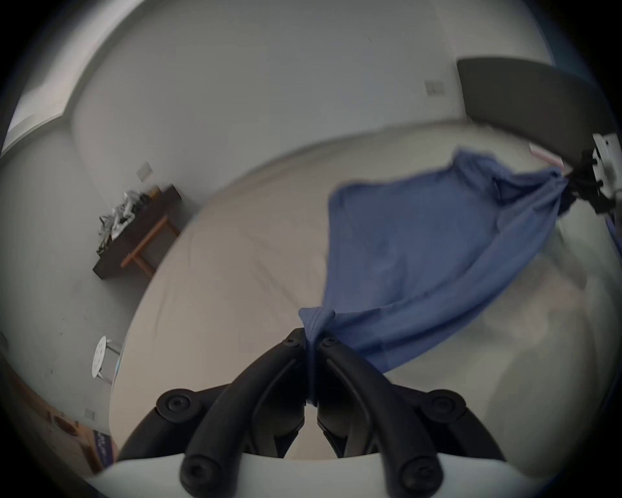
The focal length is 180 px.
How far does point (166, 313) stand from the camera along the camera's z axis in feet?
1.269

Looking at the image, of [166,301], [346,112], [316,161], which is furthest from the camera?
[346,112]

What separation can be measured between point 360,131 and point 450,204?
0.949 metres

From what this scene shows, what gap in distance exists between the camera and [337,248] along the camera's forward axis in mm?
332

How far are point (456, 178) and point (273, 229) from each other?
0.493 metres

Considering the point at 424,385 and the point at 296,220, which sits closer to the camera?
the point at 424,385

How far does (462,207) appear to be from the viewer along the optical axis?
0.911ft

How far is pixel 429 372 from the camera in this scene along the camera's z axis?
14.6cm

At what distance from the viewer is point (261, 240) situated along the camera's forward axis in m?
0.459

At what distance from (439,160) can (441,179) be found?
7.38 inches

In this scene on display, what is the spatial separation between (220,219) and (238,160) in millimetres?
594

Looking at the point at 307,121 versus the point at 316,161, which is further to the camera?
the point at 307,121

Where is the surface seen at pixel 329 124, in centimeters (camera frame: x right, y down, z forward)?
(11.4, -76.3, 95.5)

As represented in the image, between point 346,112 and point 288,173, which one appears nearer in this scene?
point 288,173

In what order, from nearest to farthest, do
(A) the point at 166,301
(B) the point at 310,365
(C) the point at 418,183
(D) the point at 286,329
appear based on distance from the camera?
1. (B) the point at 310,365
2. (D) the point at 286,329
3. (C) the point at 418,183
4. (A) the point at 166,301

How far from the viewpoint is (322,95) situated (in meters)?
0.830

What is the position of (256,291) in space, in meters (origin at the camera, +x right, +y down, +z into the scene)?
(-0.104, 0.080, 0.332)

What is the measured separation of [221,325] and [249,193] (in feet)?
2.135

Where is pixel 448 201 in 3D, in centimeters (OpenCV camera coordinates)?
(28.3, -9.9, 30.4)

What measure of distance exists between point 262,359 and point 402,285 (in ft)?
0.702

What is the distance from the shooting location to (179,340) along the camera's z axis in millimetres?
302

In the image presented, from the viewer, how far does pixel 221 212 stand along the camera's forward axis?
762 millimetres

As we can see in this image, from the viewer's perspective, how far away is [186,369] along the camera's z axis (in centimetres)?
24.6
